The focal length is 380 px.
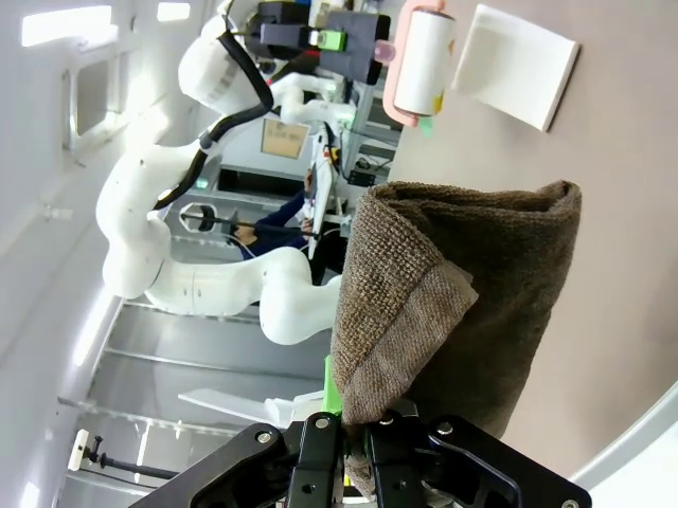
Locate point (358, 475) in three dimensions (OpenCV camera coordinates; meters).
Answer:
(0.006, 0.066, 0.107)

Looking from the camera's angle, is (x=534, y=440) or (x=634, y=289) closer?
(x=634, y=289)

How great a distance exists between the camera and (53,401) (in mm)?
2145

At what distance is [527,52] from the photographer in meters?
0.319

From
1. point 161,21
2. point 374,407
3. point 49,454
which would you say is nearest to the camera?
point 374,407

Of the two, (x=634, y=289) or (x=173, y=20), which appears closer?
(x=634, y=289)

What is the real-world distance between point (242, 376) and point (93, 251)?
173.0cm

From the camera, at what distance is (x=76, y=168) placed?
7.475ft

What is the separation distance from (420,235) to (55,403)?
3.140 metres

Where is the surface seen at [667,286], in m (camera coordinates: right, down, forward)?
(0.232, 0.017, 0.202)

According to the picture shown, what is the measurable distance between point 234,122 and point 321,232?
5.911 ft

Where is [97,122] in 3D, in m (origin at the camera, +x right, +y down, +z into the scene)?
(-1.812, -1.050, 2.389)

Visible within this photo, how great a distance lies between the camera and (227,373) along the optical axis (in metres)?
3.375

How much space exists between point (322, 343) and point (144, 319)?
1800 mm

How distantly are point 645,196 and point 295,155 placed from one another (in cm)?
311.9

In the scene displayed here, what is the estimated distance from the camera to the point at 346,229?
2482mm

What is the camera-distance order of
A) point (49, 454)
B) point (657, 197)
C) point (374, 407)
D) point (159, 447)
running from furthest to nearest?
point (159, 447), point (49, 454), point (657, 197), point (374, 407)

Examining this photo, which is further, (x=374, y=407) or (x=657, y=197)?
(x=657, y=197)

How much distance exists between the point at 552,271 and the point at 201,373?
3.575m

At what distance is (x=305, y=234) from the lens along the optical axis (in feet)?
7.671

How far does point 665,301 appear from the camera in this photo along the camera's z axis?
20.2 cm

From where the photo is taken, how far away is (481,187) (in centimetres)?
48.3

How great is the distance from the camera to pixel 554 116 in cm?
34.2
